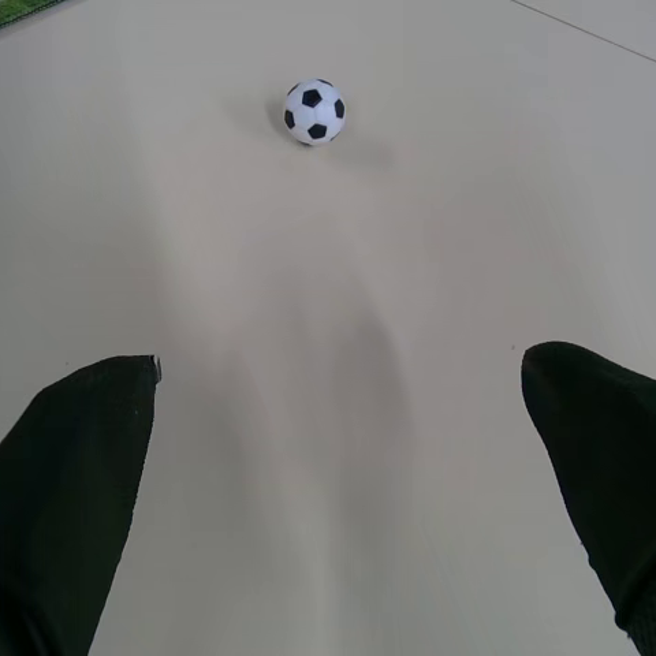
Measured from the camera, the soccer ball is 18 cm away.
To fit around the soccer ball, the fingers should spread 2 cm.
